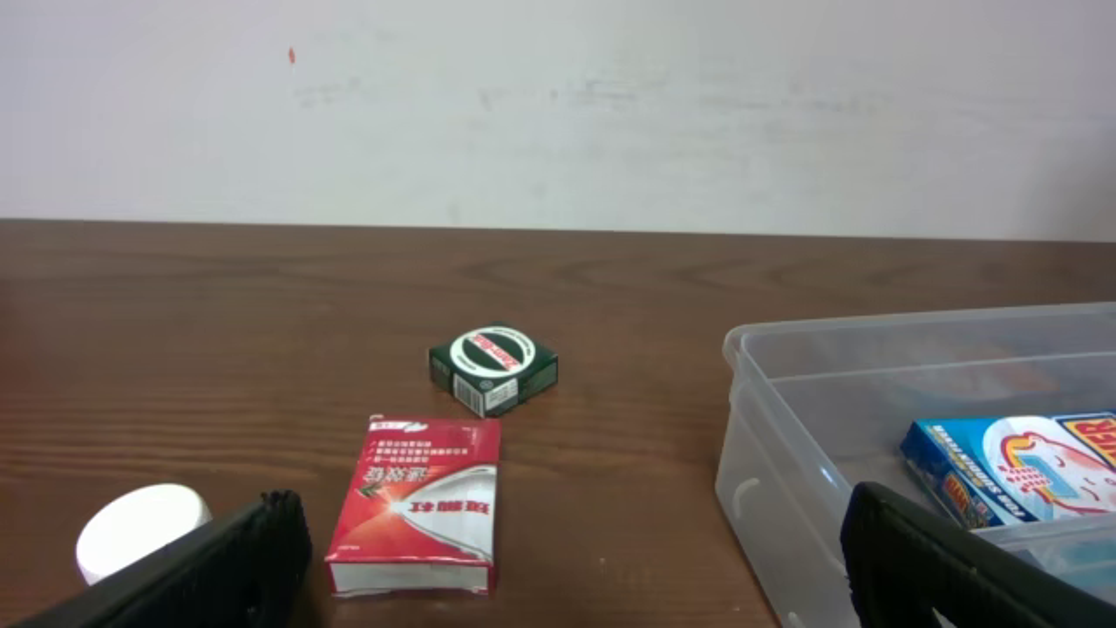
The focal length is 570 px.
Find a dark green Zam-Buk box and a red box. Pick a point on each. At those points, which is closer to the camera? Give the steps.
Dark green Zam-Buk box: pixel (494, 367), depth: about 36.2 cm
Red box: pixel (415, 524), depth: about 25.4 cm
Comparison: 25.4 < 36.2
Answer: red box
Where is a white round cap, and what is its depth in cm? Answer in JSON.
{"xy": [161, 511], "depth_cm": 16.5}
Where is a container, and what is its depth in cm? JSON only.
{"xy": [839, 381], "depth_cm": 31.1}
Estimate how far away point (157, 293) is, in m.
0.47
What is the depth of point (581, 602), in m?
0.26
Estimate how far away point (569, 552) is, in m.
0.28
